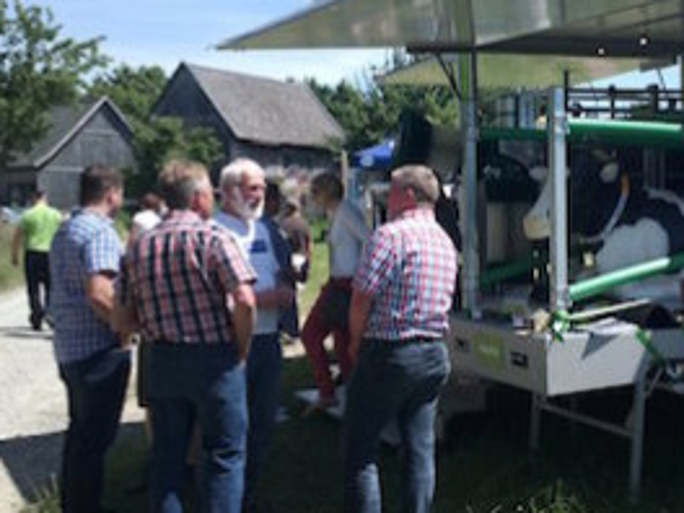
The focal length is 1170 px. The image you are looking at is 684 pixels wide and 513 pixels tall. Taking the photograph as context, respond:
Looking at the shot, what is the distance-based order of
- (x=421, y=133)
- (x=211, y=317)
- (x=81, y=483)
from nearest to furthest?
(x=211, y=317) → (x=81, y=483) → (x=421, y=133)

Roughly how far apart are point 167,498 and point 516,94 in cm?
294

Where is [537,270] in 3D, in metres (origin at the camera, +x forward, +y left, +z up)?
(6.21, -1.05, -0.08)

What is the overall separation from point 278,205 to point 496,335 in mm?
2954

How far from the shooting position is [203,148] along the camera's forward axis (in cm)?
5064

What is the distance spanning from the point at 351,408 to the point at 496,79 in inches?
238

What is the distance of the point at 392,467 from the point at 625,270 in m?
1.88

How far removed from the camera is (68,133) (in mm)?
61805

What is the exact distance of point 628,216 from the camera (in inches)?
232

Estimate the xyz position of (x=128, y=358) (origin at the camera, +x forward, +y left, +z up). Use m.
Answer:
(5.88, 1.01, -0.49)

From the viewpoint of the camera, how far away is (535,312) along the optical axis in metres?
5.49

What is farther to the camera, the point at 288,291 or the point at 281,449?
the point at 281,449

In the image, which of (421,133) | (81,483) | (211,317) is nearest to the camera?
(211,317)

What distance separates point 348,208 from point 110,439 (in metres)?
2.23

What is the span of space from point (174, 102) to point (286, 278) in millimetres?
56242

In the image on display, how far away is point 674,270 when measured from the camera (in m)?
5.74

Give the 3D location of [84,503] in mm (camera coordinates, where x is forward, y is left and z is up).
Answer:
(5798, 1196, -1165)

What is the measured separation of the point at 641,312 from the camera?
5.64 meters

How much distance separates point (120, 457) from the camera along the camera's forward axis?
763 centimetres

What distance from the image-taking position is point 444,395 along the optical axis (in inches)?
274

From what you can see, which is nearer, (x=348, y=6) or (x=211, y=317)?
(x=211, y=317)

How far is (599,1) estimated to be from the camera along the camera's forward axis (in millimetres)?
6577
